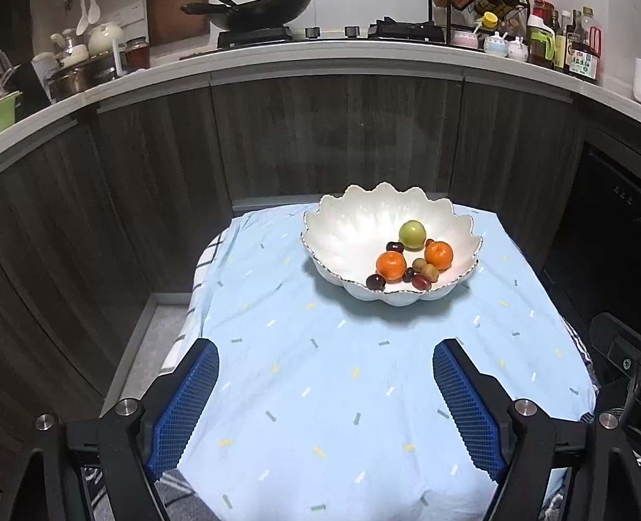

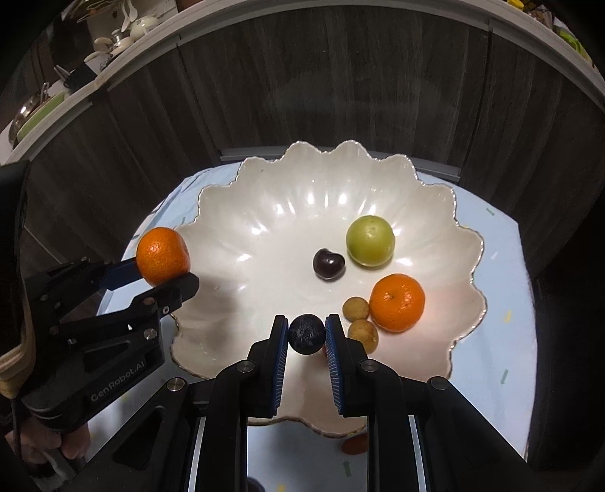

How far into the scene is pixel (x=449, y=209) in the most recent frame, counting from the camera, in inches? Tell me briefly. About 7.5 in.
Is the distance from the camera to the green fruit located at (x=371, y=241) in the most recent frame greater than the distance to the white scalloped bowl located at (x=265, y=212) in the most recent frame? no
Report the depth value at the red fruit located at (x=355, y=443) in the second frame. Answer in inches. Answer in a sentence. It's about 5.5 in away.
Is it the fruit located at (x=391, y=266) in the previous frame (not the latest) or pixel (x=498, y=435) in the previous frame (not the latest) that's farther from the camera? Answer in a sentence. The farther one is the fruit located at (x=391, y=266) in the previous frame (not the latest).
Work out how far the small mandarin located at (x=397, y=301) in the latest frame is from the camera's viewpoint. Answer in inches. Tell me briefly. Around 6.6 in.
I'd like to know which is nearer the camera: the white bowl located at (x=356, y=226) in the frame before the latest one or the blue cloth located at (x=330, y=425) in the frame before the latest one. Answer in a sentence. Pretty sure it's the blue cloth.
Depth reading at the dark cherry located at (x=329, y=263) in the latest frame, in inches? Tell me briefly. Looks like 8.4 in.
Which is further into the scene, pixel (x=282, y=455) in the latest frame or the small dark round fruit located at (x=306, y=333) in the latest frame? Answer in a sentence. Pixel (x=282, y=455) in the latest frame is further away.
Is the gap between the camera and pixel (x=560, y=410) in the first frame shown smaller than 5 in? no
